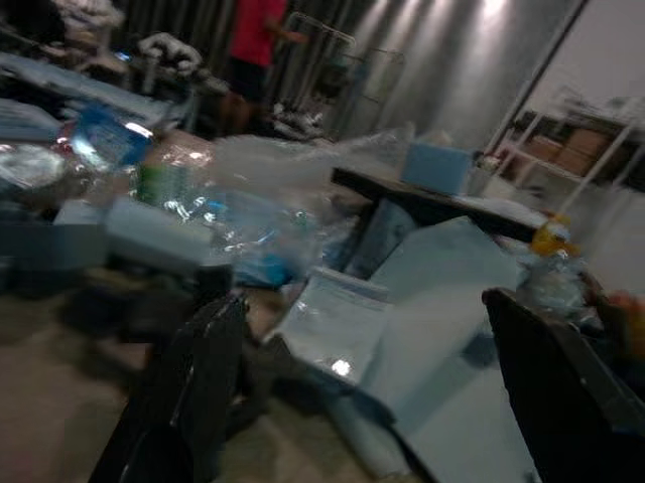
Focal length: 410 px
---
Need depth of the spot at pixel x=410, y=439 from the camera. around 27.6 cm
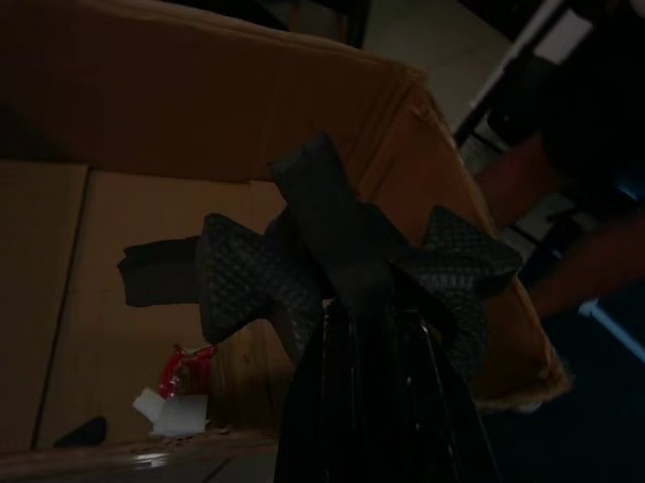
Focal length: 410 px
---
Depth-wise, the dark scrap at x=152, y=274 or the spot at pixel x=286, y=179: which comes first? the spot at pixel x=286, y=179
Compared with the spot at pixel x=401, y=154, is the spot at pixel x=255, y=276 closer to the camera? yes
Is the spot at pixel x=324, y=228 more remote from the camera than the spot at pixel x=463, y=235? no
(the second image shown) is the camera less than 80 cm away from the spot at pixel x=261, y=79 yes
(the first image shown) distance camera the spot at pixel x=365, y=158 around 54.1 cm
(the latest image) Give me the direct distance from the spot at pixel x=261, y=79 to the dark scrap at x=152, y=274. around 26.5 cm
